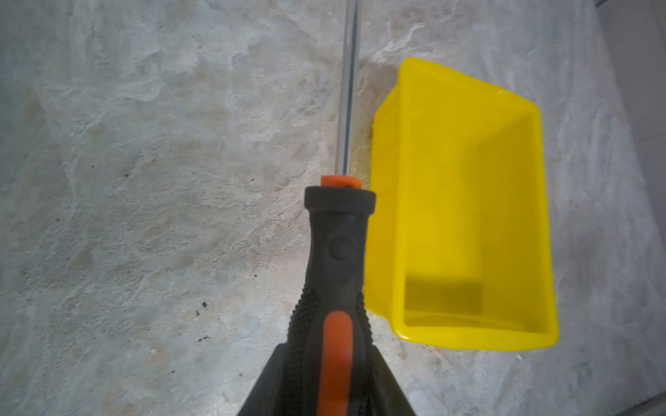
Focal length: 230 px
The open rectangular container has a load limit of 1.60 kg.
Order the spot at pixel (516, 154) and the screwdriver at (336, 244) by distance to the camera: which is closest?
The screwdriver at (336, 244)
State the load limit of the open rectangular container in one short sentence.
Its load limit is 1.60 kg.
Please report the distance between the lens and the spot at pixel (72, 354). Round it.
18 cm
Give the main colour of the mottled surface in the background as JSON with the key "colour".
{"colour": "grey"}
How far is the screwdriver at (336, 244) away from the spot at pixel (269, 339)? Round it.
18 cm
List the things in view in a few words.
screwdriver, yellow bin, mottled grey surface
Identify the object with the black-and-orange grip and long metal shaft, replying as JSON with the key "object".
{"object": "screwdriver"}
